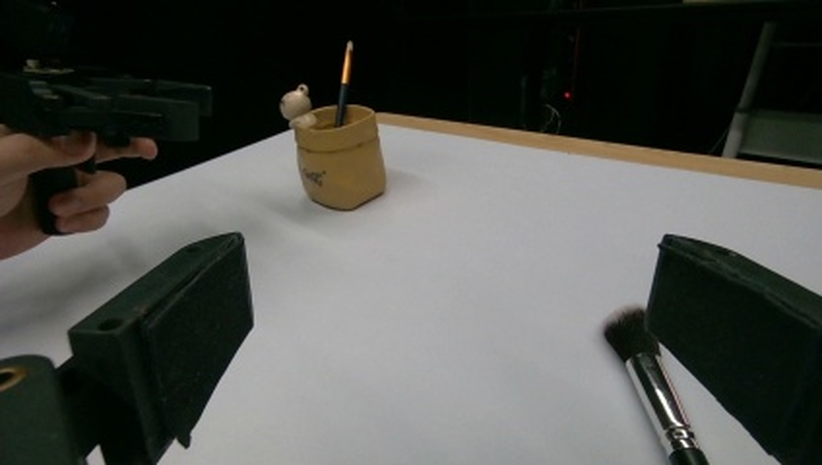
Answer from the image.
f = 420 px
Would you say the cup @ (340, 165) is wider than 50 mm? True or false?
true
